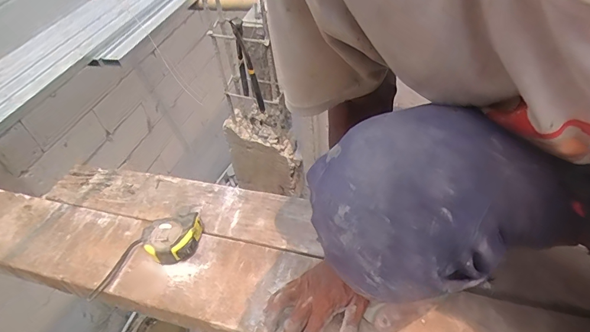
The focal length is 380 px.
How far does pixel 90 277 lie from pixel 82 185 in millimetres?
255

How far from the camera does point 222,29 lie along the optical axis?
2.775ft

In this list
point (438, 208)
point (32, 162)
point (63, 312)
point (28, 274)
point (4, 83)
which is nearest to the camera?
point (438, 208)

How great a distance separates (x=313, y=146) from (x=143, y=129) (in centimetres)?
176.3

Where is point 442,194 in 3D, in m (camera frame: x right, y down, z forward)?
(0.079, 0.015, 0.204)

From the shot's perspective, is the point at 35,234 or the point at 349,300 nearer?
the point at 349,300

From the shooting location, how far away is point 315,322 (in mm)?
531

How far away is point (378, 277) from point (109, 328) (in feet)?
8.079

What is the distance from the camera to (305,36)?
0.326 metres

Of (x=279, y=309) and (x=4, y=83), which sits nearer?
(x=279, y=309)

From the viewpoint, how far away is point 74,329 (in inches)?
80.99

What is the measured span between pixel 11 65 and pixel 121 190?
921 millimetres

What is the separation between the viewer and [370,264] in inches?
8.98

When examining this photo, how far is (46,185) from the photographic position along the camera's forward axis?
6.377 ft

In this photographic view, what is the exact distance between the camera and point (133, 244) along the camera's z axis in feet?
2.188

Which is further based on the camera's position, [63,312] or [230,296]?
[63,312]

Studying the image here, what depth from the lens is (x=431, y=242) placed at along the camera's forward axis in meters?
0.208

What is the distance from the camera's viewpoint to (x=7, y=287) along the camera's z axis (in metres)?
1.658

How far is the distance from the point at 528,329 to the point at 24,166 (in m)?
1.886

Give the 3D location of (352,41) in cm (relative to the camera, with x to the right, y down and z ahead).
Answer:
(4.2, -9.2, 28.1)

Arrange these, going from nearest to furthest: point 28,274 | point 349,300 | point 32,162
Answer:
point 349,300
point 28,274
point 32,162

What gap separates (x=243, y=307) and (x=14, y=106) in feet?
3.207

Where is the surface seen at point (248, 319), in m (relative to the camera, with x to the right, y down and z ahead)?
(-0.071, 0.231, 0.574)
